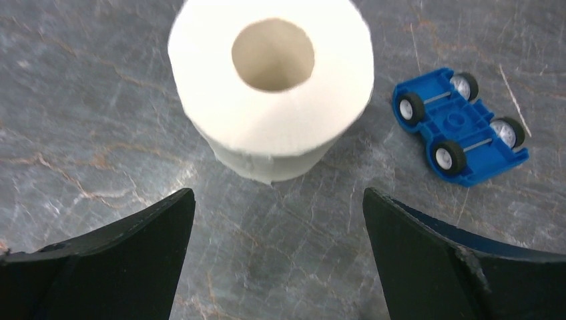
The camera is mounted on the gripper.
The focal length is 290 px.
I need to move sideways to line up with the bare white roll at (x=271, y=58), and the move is 0.004 meters left.
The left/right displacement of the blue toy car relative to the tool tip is 0.144 meters right.
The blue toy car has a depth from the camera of 0.211 meters.
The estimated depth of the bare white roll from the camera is 0.157 meters.
